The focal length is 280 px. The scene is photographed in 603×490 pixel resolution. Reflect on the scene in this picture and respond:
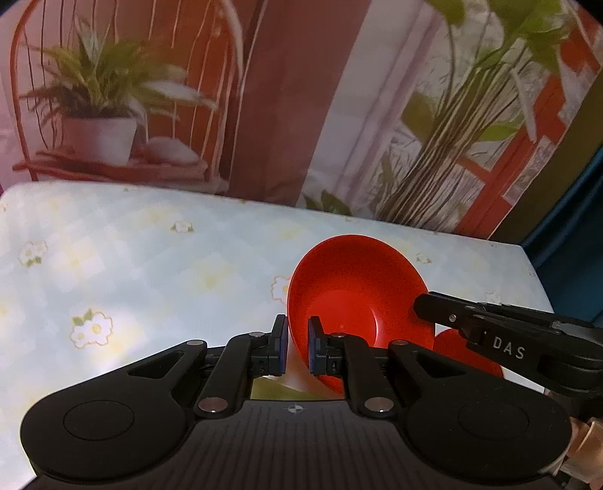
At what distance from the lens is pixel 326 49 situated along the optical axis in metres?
0.263

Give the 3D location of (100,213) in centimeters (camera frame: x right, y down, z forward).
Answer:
(-24.2, -5.0, 28.4)

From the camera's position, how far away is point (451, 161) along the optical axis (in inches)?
14.50

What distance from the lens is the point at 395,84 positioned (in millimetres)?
291

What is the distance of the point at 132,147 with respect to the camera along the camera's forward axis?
1.183ft

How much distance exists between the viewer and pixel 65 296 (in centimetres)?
21.0

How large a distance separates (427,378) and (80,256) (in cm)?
32.6

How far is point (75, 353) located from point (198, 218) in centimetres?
20.6

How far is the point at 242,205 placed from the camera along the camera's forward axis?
356 millimetres

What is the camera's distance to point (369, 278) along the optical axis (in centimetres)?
22.4

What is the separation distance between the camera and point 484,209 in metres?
0.433

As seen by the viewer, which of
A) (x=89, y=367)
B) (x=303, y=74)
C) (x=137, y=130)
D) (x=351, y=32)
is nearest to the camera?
(x=89, y=367)

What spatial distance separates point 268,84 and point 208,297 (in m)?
0.261

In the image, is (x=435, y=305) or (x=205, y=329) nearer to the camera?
(x=435, y=305)

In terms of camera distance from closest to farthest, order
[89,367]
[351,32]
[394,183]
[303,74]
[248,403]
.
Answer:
[248,403] < [89,367] < [351,32] < [303,74] < [394,183]

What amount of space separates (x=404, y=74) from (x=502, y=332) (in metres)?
0.313

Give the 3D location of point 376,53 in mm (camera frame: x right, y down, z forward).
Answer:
(96, -239, 261)

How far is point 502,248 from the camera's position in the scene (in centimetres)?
45.8

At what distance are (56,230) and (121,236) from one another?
0.329 ft

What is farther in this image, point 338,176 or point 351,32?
point 338,176

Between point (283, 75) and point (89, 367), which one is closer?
point (89, 367)

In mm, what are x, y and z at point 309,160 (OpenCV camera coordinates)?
(20, -138, 397)

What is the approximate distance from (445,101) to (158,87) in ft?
1.258
